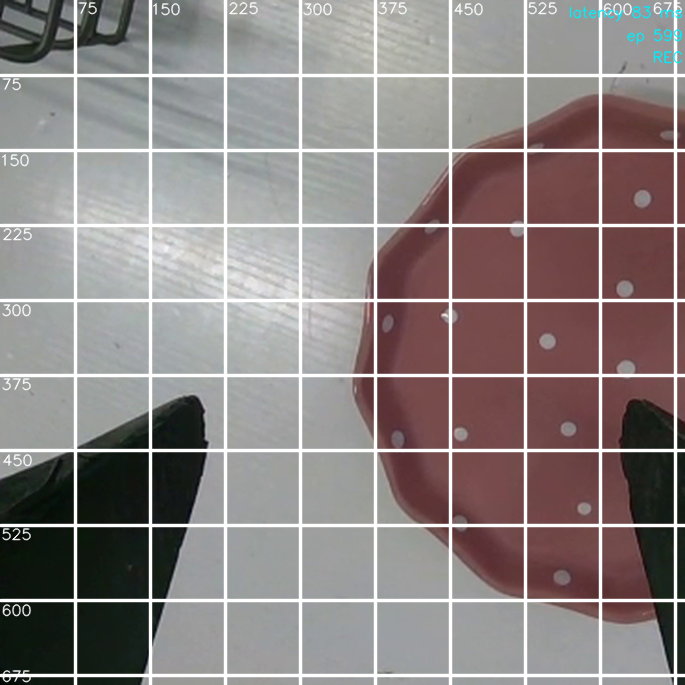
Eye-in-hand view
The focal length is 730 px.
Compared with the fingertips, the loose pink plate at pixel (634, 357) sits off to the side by 80mm to the right.
